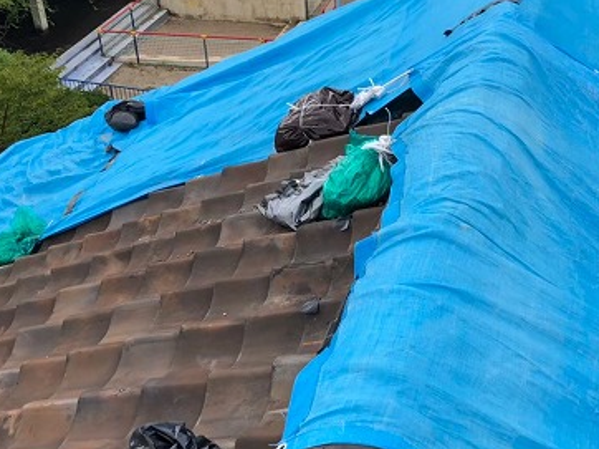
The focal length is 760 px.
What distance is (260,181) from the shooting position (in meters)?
5.44

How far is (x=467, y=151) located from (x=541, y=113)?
863mm

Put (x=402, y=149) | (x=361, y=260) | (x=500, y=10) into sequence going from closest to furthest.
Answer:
(x=361, y=260), (x=402, y=149), (x=500, y=10)

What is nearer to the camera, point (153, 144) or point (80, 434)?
point (80, 434)

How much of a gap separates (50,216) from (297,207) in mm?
3154

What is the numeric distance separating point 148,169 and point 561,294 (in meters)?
4.13

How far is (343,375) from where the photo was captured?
242cm

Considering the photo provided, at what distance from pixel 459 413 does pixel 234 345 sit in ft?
5.70

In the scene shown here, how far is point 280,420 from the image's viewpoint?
3.15m

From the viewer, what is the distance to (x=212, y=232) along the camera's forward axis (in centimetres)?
499

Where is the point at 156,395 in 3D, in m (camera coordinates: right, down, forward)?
(-0.69, 0.82, 3.70)

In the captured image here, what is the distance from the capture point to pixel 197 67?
21.6 m

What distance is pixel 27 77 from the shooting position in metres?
12.1

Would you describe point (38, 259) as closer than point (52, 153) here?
Yes

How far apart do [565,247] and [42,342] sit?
10.4 feet

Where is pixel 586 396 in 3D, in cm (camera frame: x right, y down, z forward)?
(99, 59, 255)

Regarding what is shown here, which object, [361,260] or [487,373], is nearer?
[487,373]

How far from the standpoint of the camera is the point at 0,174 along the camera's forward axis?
7.94 meters

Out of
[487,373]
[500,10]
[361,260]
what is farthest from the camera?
[500,10]

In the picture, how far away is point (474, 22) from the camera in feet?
16.7

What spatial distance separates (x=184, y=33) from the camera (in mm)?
23784

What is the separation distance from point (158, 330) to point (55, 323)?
0.96m

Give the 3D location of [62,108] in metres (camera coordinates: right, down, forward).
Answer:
(-3.77, -1.84, 12.48)
